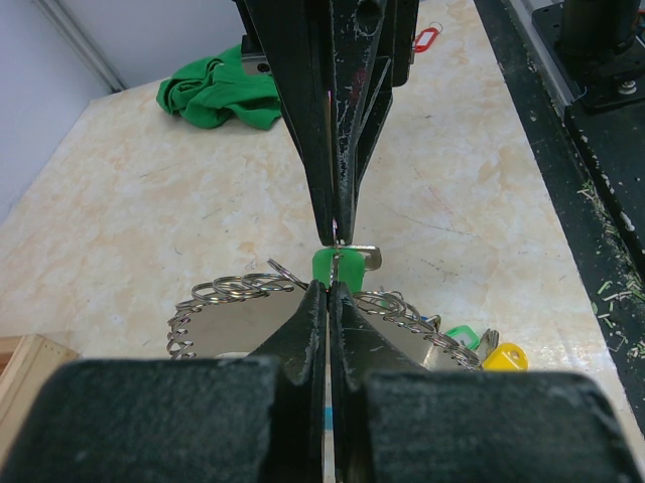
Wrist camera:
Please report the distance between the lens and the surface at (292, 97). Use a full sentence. Measured from the camera, the surface at (292, 97) is 0.132 m away.
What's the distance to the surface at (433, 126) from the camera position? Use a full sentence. The distance from the camera to the surface at (433, 126) is 0.415 m.
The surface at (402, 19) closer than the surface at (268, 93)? yes
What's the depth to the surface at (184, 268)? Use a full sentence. The camera sees the surface at (184, 268) at a depth of 0.401 m.
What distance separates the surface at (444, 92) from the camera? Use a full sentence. The surface at (444, 92) lies at roughly 0.444 m from the camera.
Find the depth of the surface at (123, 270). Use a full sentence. The surface at (123, 270) is at a depth of 0.430 m.
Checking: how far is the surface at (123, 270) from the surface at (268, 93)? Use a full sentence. Taking depth into account, the surface at (123, 270) and the surface at (268, 93) are 0.276 m apart.
